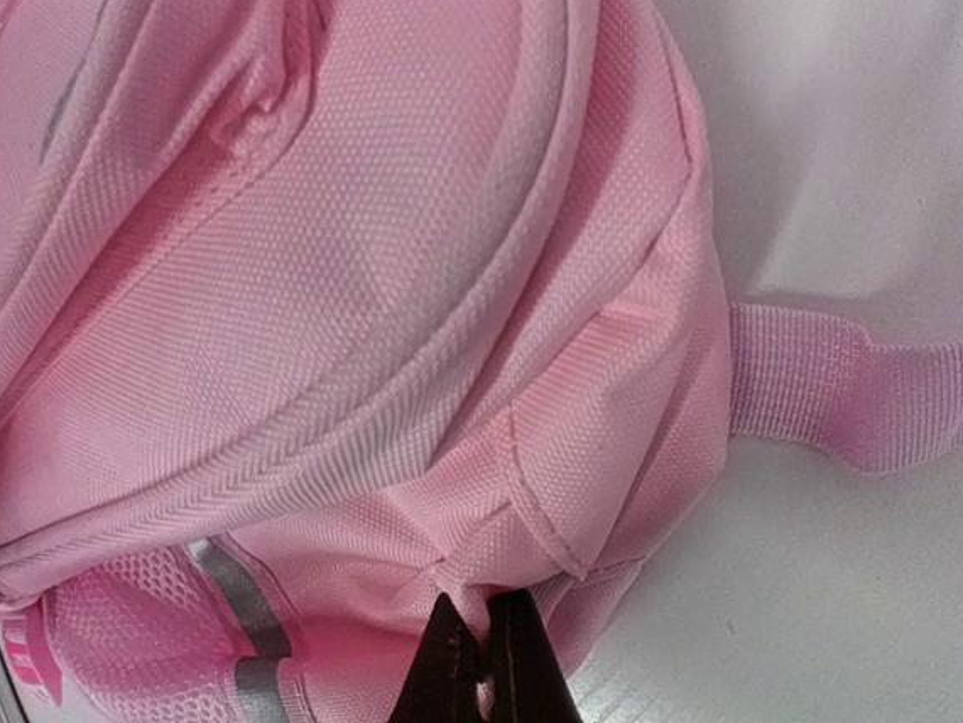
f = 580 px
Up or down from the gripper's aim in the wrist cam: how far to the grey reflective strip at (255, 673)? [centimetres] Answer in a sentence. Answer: It's 1.9 cm down.
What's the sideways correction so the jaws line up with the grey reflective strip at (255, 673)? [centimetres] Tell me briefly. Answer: About 5.1 cm to the left.
